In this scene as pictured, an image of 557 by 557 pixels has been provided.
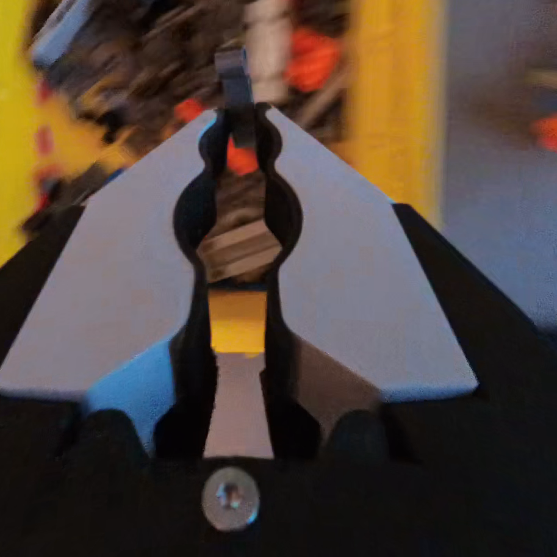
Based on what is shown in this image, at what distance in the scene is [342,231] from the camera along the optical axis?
90 mm

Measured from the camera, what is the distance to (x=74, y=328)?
74 millimetres

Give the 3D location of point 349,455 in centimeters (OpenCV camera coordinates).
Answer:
(0.8, 1.9, 6.4)

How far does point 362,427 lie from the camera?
0.066m

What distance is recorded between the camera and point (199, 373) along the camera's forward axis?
81 mm

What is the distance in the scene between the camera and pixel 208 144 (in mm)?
112

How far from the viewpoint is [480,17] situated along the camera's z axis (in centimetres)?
26.7

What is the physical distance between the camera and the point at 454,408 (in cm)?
7.0

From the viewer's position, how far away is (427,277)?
84mm

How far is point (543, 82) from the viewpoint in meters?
0.269
